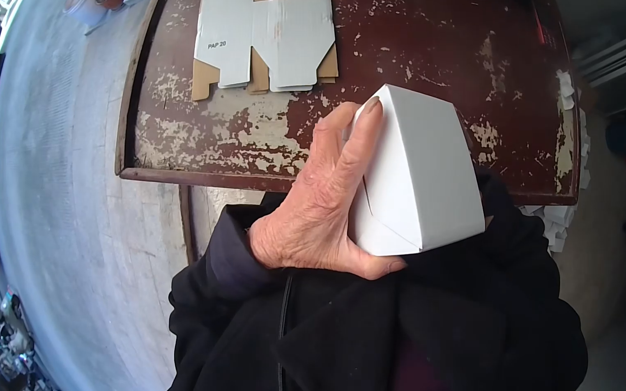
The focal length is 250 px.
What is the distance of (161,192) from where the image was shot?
39.17 inches

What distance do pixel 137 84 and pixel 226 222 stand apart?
283 mm

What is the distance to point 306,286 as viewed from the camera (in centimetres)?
22.0

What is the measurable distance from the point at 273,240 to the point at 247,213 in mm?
58

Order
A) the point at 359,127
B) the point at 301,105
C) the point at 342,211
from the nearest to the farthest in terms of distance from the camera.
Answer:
the point at 359,127, the point at 342,211, the point at 301,105

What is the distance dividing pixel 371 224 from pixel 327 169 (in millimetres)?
54

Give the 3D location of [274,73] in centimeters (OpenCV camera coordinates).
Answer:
(-5.1, -15.6, 29.8)

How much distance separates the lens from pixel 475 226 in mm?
164

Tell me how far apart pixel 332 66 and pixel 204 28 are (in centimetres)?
20.3

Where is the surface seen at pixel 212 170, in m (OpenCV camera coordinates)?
(-0.137, -0.033, 0.324)

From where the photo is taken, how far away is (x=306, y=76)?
297 millimetres

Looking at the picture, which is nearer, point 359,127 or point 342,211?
point 359,127

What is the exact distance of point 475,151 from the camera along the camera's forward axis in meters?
0.323

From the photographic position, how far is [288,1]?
281 mm

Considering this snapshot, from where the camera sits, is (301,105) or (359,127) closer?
(359,127)

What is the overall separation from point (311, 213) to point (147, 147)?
0.292 meters

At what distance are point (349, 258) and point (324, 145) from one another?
0.089 m

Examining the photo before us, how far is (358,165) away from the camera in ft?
0.548

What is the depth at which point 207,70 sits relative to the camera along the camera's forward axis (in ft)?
0.979

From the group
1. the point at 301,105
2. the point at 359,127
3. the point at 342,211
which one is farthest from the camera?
the point at 301,105

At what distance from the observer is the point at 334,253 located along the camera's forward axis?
19.4 centimetres

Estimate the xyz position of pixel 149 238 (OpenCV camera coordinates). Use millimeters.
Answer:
(-907, 249, 1184)
